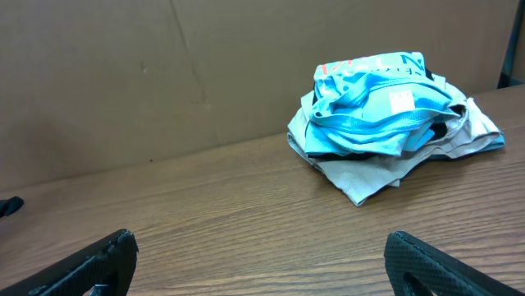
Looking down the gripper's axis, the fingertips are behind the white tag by twenty-five centimetres.
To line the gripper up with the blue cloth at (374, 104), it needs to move fifteen centimetres right.
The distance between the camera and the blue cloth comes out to thirty-four centimetres.
